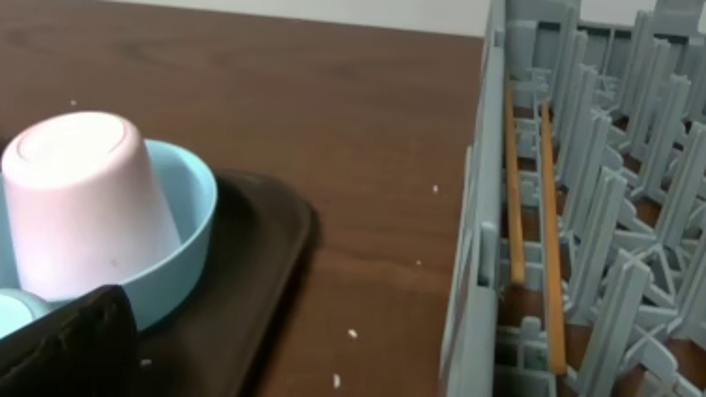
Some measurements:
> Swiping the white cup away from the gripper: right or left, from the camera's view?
Left
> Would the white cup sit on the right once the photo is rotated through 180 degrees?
Yes
